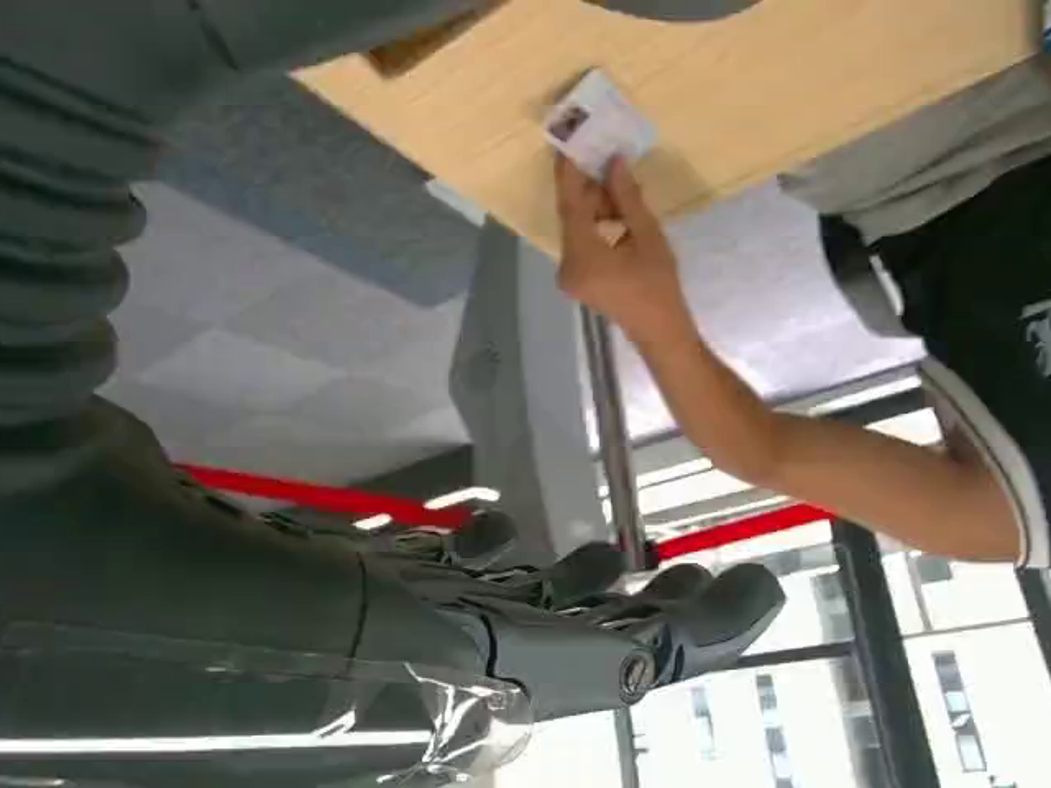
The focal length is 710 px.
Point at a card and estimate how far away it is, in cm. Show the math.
Location: (600, 130)
Edge pixels: (572, 158), (628, 102)
Apparent size = √((628 - 572)² + (158 - 102)²) = 79 px
Physical size ≈ 5.3 cm
Depth = focal length × physical size / apparent size = 710 × 5.3 / 79 = 47.6 cm
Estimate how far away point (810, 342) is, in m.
2.94
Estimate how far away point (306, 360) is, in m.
2.52
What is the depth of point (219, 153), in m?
1.54
